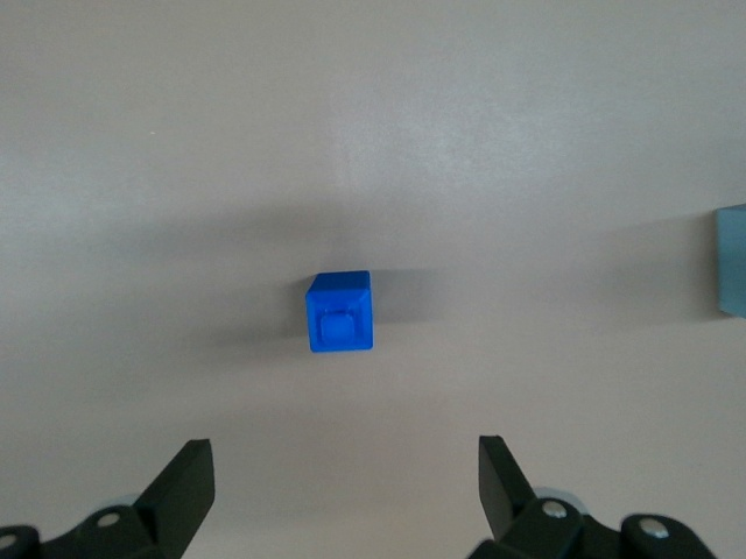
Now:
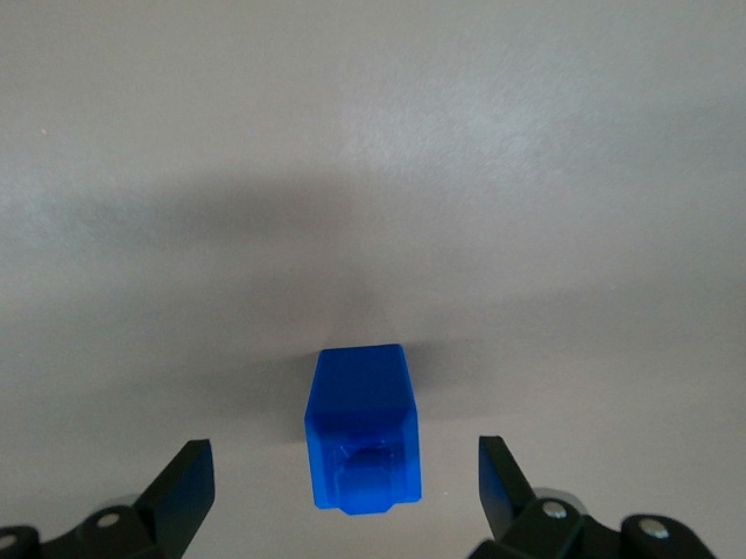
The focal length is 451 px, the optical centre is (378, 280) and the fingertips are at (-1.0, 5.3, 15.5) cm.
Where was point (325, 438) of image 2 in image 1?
[317, 303]
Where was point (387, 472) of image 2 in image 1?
[351, 320]
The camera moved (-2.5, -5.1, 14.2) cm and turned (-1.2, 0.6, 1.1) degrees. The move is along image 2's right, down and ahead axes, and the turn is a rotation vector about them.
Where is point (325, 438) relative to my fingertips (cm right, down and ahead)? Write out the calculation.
Same point in image 1: (317, 303)
Lens distortion: small
With the camera's turn undone = (317, 303) rotated by (1.2, -0.6, -1.1) degrees = (313, 295)
Disparity in y = 295 - 438 = -143 px
Pixels from centre = 295 - 280 = 15 px
Depth = (focal length * move down - pixels from centre * move ahead) / disparity = (451 * (-5.1) - 15 * 14.2) / (-143) = (-2300.1 - 213) / (-143) = -2513.1 / (-143) = 17.6 cm
Right of the camera = (x - centre x) * depth / focal length = (325 - 378) * 17.6 / 451 = -2.1 cm
Down from the camera = (y - centre y) * depth / focal length = (438 - 280) * 17.6 / 451 = 6.2 cm
From the fingertips = (right, down, depth) - fingertips = (-2.1, 6.2, 17.6) - (-1.0, 5.3, 15.5) = (-1.1, 0.9, 2.1) cm
Would the fingertips close on that exact spot? no
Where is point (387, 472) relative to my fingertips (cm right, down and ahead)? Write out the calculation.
Same point in image 1: (351, 320)
Lens distortion: small
With the camera's turn undone = (351, 320) rotated by (1.2, -0.6, -1.1) degrees = (347, 311)
Disparity in y = 311 - 472 = -161 px
Pixels from centre = 311 - 280 = 31 px
Depth = (focal length * move down - pixels from centre * move ahead) / disparity = (451 * (-5.1) - 31 * 14.2) / (-161) = (-2300.1 - 440.2) / (-161) = -2740.3 / (-161) = 17.0 cm
Right of the camera = (x - centre x) * depth / focal length = (387 - 378) * 17.0 / 451 = 0.3 cm
Down from the camera = (y - centre y) * depth / focal length = (472 - 280) * 17.0 / 451 = 7.2 cm
From the fingertips = (right, down, depth) - fingertips = (0.3, 7.2, 17.0) - (-1.0, 5.3, 15.5) = (1.3, 1.9, 1.5) cm
Would the fingertips close on that exact spot? no
